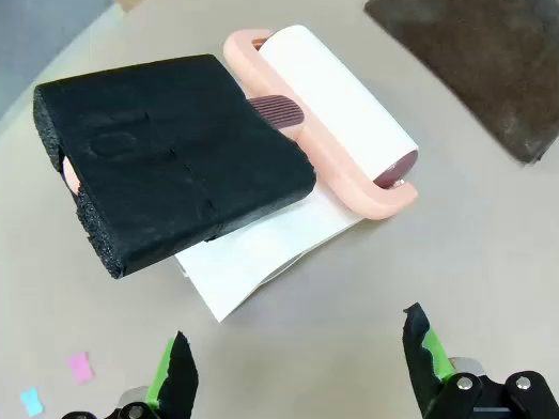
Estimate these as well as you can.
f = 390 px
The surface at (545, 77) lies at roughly 22.6 cm from the camera.
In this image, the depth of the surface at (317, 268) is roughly 24.0 cm.
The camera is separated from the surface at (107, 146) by 11.8 cm.
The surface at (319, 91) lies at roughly 19.9 cm from the camera.
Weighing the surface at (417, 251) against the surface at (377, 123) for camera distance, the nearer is the surface at (377, 123).
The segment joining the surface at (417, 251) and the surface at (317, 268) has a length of 6.4 cm.
